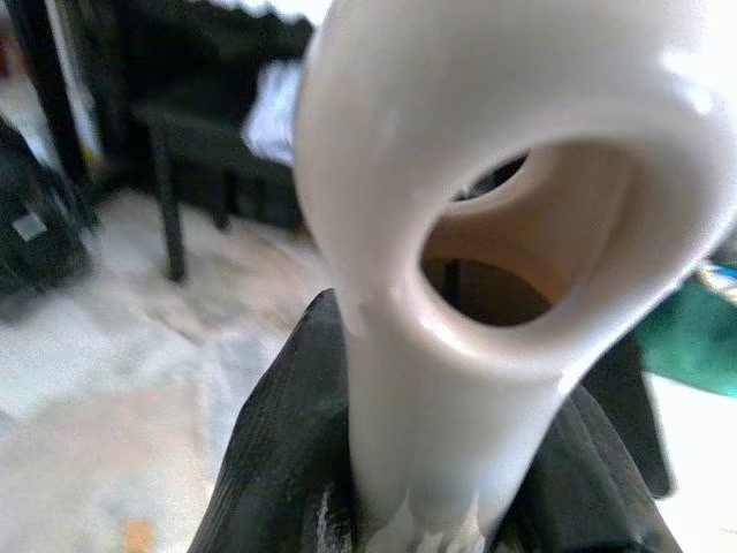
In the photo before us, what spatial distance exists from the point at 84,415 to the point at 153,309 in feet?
0.892

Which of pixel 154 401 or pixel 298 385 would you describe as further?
pixel 154 401

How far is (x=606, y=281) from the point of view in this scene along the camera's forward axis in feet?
0.203

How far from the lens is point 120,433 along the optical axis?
0.822 metres

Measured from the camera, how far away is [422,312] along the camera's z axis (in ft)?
0.185

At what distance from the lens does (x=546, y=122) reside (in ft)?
0.163

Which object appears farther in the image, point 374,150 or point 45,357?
point 45,357

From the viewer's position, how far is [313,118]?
0.173 ft

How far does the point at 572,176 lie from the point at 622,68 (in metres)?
0.020

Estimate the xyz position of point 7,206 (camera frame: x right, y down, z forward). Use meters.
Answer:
(-0.664, -0.115, 0.838)

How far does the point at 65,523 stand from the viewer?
71.2 centimetres

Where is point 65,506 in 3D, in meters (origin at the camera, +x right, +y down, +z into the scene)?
(-0.489, 0.375, 0.729)

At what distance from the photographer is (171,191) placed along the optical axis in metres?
0.957

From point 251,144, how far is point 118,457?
0.589 meters

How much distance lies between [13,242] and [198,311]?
1.205 ft

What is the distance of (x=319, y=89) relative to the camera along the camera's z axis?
5.2 cm

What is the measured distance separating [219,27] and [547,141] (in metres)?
0.886

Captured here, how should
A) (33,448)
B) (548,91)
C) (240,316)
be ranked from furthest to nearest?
(240,316)
(33,448)
(548,91)

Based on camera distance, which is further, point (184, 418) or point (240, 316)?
point (240, 316)

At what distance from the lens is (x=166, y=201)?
97.0 cm

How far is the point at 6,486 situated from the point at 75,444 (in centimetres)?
10.2

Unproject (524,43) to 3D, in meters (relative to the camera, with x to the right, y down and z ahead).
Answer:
(0.015, -0.022, 0.045)

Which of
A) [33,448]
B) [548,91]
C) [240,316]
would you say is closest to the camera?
[548,91]
